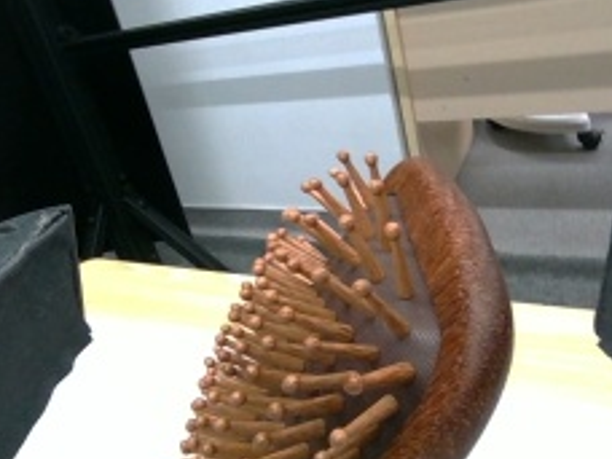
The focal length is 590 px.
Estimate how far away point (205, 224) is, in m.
1.814
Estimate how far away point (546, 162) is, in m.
1.698
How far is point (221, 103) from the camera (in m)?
1.578
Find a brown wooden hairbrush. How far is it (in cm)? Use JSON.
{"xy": [350, 385], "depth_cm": 8.7}
